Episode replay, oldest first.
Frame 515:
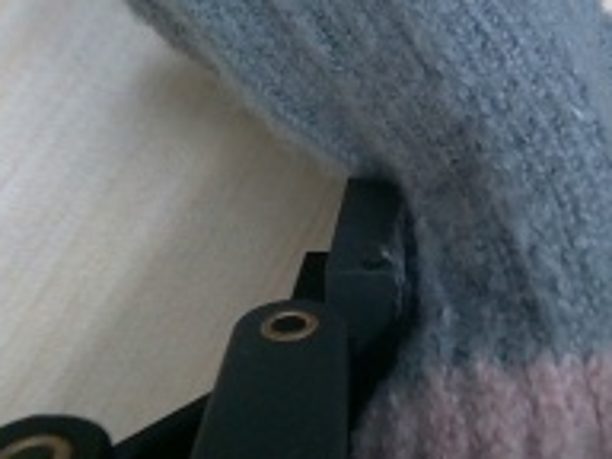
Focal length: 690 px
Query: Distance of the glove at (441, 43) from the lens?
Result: Approximately 79 mm
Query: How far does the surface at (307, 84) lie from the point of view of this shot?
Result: Approximately 90 mm
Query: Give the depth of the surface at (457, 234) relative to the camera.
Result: Approximately 80 mm
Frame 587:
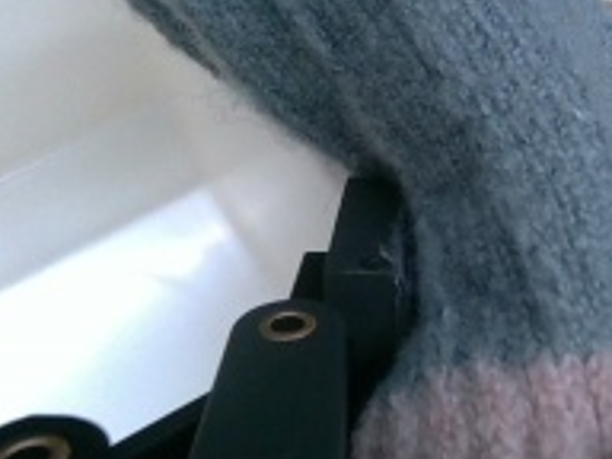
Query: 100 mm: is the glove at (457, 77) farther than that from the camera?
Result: No
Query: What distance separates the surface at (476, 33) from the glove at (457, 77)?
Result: Approximately 6 mm
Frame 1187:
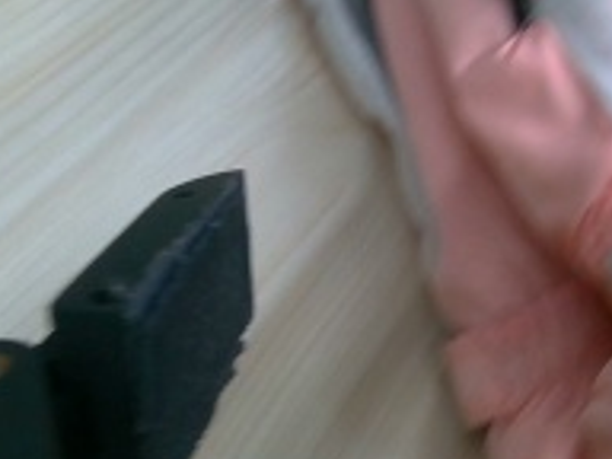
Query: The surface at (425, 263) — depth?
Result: Approximately 196 mm
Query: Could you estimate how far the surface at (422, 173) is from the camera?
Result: Approximately 192 mm
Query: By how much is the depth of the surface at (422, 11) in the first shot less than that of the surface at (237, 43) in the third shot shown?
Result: 137 mm
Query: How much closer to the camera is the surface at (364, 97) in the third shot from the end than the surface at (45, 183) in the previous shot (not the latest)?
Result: 227 mm
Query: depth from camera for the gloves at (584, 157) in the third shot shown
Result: Approximately 155 mm
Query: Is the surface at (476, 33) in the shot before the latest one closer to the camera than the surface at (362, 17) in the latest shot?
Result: Yes
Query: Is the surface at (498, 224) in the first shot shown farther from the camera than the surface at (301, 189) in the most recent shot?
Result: No
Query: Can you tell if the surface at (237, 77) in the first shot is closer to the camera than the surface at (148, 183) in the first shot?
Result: Yes
